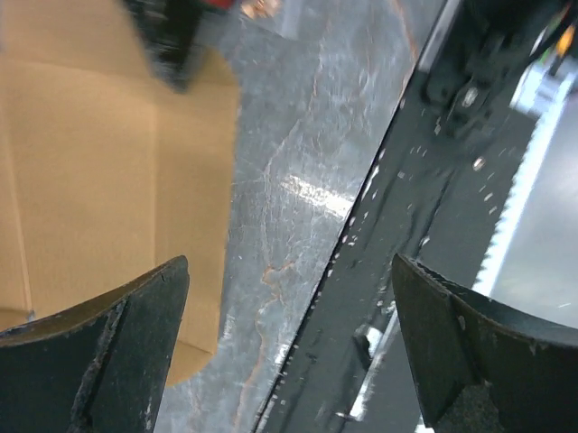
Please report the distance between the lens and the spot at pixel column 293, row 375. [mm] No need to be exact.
About 270 millimetres.

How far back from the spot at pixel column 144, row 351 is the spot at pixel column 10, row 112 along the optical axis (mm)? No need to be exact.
About 108 millimetres.

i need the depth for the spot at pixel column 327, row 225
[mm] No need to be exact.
About 280 millimetres.

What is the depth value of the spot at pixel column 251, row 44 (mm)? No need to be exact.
About 283 millimetres.

